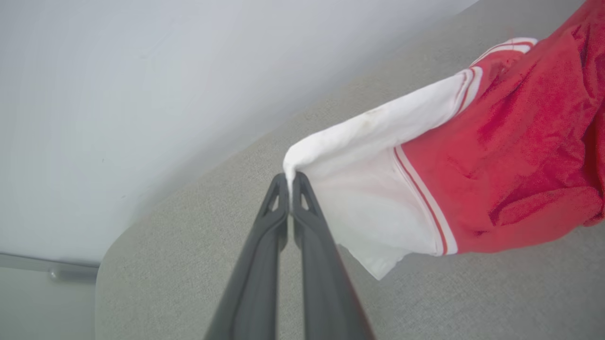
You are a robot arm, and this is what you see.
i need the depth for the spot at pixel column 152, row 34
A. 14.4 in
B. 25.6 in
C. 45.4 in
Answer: A
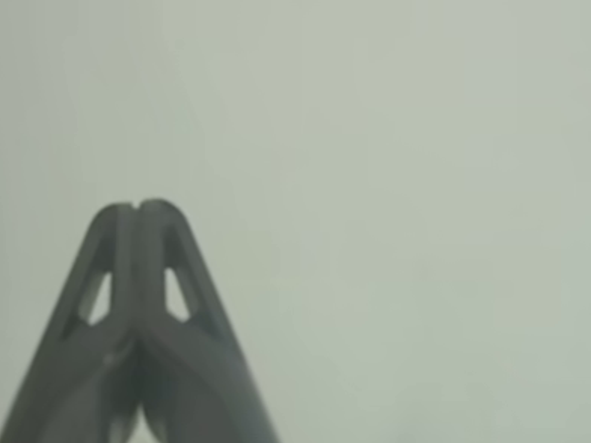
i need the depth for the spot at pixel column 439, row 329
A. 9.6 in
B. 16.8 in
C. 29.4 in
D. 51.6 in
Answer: C
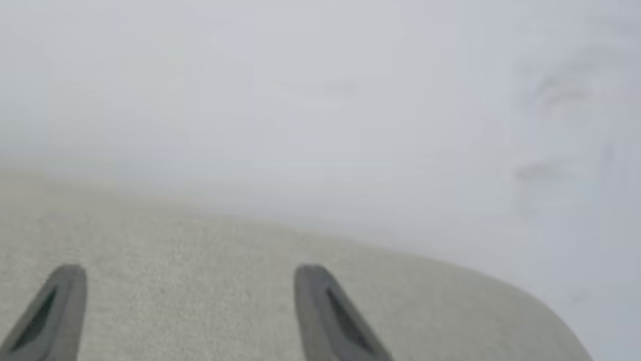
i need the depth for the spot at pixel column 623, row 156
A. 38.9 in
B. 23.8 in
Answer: B
